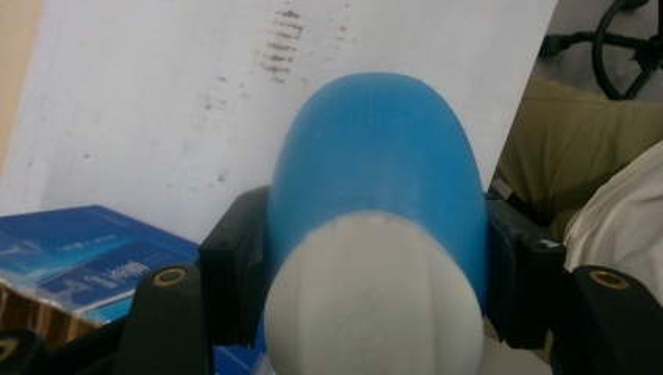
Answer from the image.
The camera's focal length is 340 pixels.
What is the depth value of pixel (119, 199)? 366 millimetres
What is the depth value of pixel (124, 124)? 361 millimetres
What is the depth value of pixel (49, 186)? 374 millimetres
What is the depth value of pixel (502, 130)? 325 millimetres
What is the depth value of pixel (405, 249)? 63 millimetres
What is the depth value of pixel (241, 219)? 83 millimetres
